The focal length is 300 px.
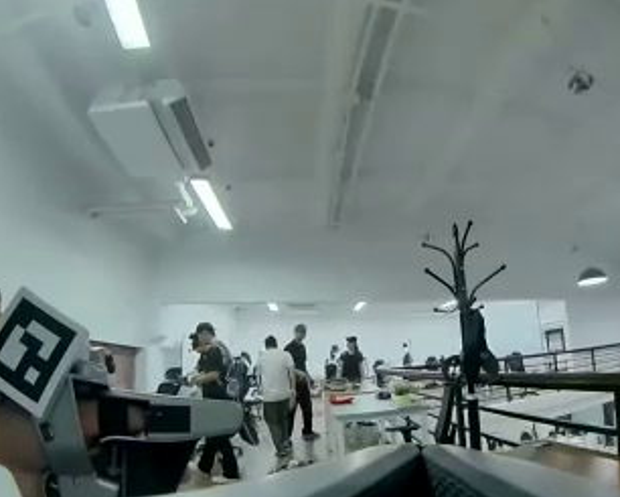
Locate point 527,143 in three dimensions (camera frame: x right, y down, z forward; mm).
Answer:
(2501, -1399, 3013)

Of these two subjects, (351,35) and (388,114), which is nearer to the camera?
(351,35)

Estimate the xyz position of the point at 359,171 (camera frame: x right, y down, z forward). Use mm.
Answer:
(629, -1043, 4103)

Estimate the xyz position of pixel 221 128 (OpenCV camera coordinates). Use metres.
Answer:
(-0.976, -1.268, 3.386)

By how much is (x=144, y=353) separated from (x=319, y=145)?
4.065m

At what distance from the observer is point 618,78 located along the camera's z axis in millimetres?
1812

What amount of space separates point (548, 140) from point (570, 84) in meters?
1.684

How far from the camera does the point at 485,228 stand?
4749 millimetres

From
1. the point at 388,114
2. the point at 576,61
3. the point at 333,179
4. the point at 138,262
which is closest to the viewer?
the point at 576,61

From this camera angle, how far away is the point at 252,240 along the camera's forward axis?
5315 millimetres

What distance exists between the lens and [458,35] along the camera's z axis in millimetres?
2162

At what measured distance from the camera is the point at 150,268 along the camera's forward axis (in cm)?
525.9

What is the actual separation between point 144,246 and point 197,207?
1.977 metres

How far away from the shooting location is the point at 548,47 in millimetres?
1929

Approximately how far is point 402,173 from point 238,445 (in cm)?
454.0

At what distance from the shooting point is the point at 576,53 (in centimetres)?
185.1

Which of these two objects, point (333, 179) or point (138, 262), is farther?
point (138, 262)

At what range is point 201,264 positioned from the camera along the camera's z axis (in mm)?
5357

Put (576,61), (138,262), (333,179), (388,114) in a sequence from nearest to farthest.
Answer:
(576,61)
(388,114)
(333,179)
(138,262)

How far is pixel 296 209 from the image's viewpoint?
4.953 metres

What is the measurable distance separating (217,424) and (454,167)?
4195 mm

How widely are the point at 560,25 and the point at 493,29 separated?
0.575 m

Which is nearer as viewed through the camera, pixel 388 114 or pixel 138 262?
pixel 388 114
